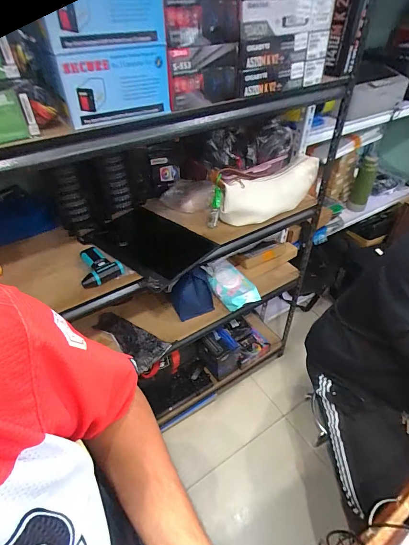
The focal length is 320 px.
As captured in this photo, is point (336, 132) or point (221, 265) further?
point (221, 265)

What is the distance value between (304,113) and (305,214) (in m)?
0.350

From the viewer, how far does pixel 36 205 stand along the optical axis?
107.5cm

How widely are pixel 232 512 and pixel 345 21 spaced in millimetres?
1687

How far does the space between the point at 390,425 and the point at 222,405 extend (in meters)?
0.882

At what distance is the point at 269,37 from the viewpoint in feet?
2.210

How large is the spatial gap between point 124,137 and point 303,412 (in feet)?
4.737

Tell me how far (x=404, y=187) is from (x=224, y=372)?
63.11 inches

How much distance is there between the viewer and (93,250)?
0.910 m

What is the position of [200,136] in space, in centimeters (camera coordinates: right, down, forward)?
(-1.3, -47.9, 112.1)

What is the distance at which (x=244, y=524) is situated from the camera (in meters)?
1.251

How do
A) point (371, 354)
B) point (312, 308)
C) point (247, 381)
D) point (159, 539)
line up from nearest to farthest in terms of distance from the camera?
1. point (159, 539)
2. point (371, 354)
3. point (247, 381)
4. point (312, 308)

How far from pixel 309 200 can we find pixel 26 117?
92.3 centimetres

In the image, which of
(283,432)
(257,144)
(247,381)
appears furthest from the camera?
(247,381)

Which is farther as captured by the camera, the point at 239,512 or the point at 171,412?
the point at 171,412

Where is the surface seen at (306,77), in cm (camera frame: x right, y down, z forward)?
(25.0, -47.8, 78.0)

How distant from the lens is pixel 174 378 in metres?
1.558

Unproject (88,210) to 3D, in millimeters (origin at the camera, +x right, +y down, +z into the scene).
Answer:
(-376, -202, 1028)

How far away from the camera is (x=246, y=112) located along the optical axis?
2.509 feet

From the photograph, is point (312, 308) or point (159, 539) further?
point (312, 308)

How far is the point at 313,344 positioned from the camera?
3.716 feet

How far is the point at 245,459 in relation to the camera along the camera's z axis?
1.412 metres

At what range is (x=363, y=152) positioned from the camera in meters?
1.999
